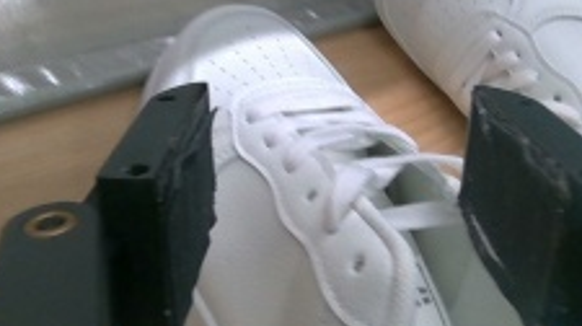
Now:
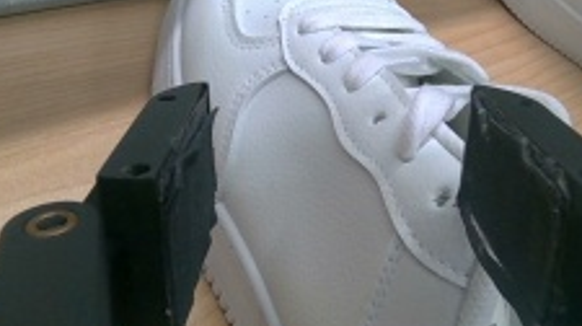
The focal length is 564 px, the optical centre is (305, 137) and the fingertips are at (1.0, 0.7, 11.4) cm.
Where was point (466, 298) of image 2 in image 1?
out of view
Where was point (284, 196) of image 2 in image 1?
[240, 270]
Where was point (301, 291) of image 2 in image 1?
out of view
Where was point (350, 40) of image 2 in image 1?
[290, 124]
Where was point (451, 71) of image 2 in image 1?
[385, 143]
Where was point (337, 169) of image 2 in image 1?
[279, 244]
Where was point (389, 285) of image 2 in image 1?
out of view
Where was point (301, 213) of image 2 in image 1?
[254, 284]
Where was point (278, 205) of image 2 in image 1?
[235, 278]
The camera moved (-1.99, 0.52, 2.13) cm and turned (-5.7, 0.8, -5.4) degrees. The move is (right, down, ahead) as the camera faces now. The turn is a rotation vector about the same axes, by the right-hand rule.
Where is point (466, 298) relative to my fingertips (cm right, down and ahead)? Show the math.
Same point in image 1: out of view, so can't triangulate
Depth by eye ≈ 10.3 cm
Right of the camera = (x − centre x) × depth ÷ focal length = (466 − 305) × 10.3 ÷ 564 = 2.9 cm
Down from the camera = (y − centre y) × depth ÷ focal length = (298 − 137) × 10.3 ÷ 564 = 2.9 cm
From the fingertips = (right, down, depth) − fingertips = (2.9, 2.9, 10.3) − (1.0, 0.7, 11.4) = (1.9, 2.2, -1.1) cm
Is that point where the fingertips would close? maybe
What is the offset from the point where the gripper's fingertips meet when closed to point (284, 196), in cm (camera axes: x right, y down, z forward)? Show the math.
Same point in image 1: (240, 270)
Lens distortion: small
Corrected for the turn = (240, 270) rotated by (5.7, -0.8, 5.4) degrees = (224, 205)
Parallax in x = 224 − 284 = -60 px
Pixels from centre = 224 − 305 = -81 px
Depth = (focal length × move right − pixels from centre × move ahead) ÷ parallax = (564 × (-1.99) − (-81) × 2.13) ÷ (-60) = (-1122.36 − (-172.53)) ÷ (-60) = -949.83 ÷ (-60) = 15.8 cm
Right of the camera = (x − centre x) × depth ÷ focal length = (284 − 305) × 15.8 ÷ 564 = -0.6 cm
Down from the camera = (y − centre y) × depth ÷ focal length = (196 − 137) × 15.8 ÷ 564 = 1.7 cm
From the fingertips = (right, down, depth) − fingertips = (-0.6, 1.7, 15.8) − (1.0, 0.7, 11.4) = (-1.6, 1.0, 4.4) cm
Is that point where the fingertips would close? no
